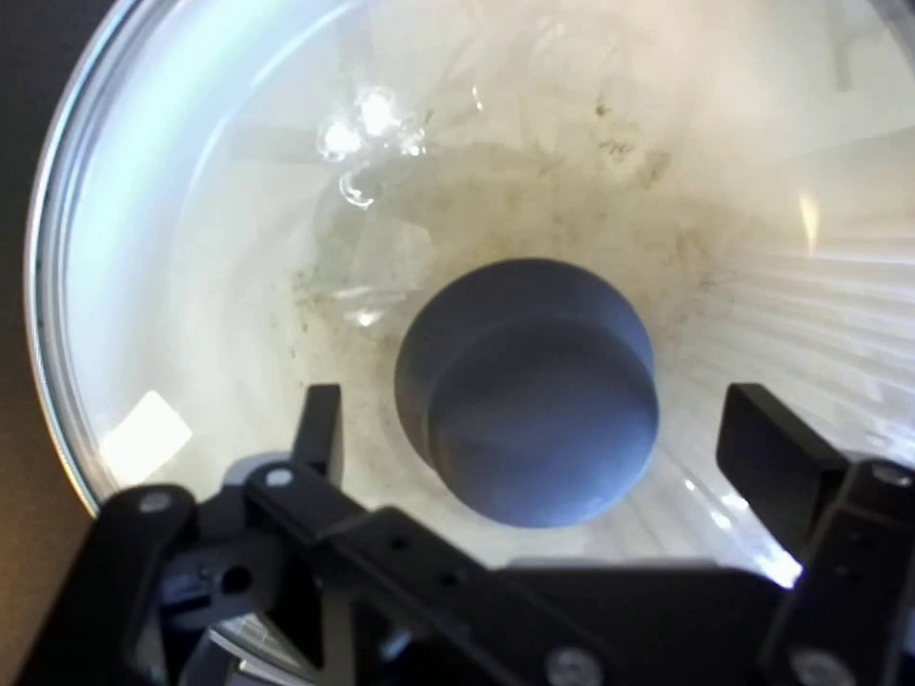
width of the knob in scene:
61 millimetres
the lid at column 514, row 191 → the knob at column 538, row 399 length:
125 millimetres
